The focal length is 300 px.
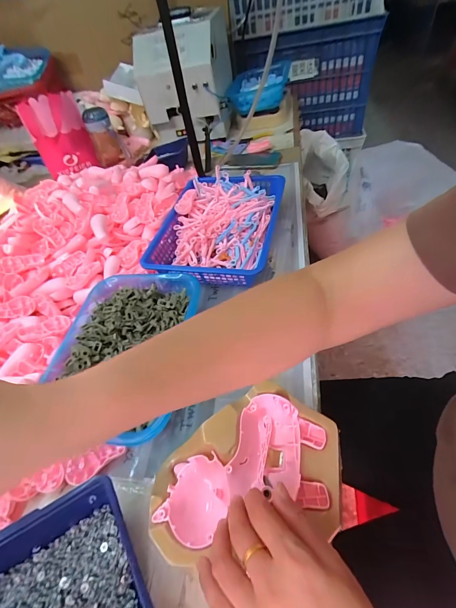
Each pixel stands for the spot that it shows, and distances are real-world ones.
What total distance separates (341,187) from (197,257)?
0.83 m

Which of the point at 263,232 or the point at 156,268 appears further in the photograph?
the point at 263,232

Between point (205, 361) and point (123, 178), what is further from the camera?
point (123, 178)

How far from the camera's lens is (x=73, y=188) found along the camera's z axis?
615mm

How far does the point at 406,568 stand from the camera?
1.312ft

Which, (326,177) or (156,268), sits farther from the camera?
(326,177)

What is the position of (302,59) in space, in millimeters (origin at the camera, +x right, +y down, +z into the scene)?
(267, -874, 1069)

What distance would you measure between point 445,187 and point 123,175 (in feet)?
4.08

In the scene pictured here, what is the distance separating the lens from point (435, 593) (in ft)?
1.23

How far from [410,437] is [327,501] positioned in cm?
28.2

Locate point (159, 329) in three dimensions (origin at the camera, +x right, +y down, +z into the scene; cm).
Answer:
(-10.3, 3.9, 44.7)

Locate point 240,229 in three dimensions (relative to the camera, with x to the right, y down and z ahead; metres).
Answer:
(0.023, -0.137, 0.554)

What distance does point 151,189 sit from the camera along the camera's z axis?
0.64 m

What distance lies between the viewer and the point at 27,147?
906mm

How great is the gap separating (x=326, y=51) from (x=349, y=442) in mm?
1242

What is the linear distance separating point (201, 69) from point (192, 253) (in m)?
0.47

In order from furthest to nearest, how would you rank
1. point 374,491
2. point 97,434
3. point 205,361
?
point 374,491 → point 205,361 → point 97,434

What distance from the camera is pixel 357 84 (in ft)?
3.97

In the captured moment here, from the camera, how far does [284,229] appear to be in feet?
1.97

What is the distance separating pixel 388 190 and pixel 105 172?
1.05 metres

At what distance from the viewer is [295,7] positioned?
93.6 cm

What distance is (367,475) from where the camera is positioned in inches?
18.87

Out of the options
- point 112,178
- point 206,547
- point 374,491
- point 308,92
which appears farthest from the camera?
point 308,92
